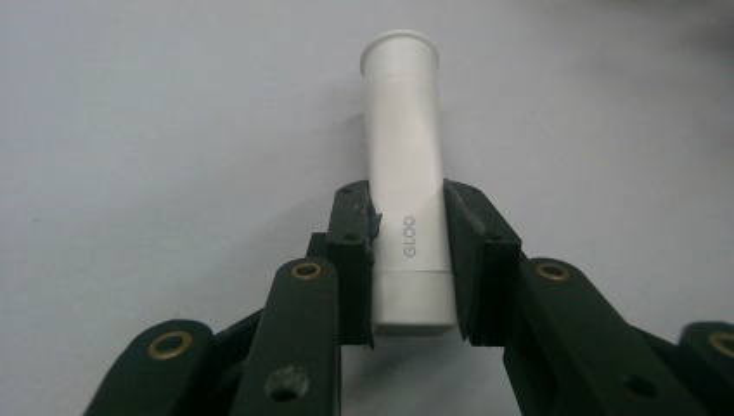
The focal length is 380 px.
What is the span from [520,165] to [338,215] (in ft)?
0.276

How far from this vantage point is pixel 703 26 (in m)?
0.190

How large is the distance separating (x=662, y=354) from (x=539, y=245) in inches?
2.41

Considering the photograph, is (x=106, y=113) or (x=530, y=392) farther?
(x=106, y=113)

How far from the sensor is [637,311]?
0.112 metres

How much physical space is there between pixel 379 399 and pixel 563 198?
90mm

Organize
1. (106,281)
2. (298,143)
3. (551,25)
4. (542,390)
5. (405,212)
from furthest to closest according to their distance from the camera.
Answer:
1. (551,25)
2. (298,143)
3. (106,281)
4. (405,212)
5. (542,390)

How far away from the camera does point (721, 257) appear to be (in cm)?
12.3

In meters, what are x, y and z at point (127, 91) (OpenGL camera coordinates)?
(-0.090, 0.044, -0.139)

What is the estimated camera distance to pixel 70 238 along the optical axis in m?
0.110

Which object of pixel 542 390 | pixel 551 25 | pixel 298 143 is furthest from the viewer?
pixel 551 25

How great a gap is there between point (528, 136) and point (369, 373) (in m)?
0.104

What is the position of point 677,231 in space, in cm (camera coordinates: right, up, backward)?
(10.6, -0.8, -12.7)

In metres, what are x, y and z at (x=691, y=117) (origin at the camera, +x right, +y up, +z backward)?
(0.135, 0.038, -0.156)

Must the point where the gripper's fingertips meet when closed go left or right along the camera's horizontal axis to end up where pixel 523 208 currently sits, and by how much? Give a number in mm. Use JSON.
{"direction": "right", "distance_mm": 43}

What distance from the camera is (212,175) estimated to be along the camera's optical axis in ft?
0.407

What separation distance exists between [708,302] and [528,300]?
3.64 inches

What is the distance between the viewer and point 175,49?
0.500 feet

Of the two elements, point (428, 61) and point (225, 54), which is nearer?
point (428, 61)

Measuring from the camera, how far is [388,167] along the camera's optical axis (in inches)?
3.51

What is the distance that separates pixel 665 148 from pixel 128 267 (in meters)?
0.193

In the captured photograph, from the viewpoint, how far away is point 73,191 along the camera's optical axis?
0.385ft

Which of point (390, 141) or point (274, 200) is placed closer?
point (390, 141)

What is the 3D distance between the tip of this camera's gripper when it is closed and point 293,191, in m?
0.037

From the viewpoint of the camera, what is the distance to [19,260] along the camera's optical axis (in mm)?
105

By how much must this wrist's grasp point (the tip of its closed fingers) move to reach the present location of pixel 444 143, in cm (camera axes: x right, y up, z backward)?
(1.8, 2.6, -2.7)

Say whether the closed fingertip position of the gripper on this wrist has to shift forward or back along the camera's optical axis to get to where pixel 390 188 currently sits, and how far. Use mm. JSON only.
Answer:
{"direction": "back", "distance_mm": 24}
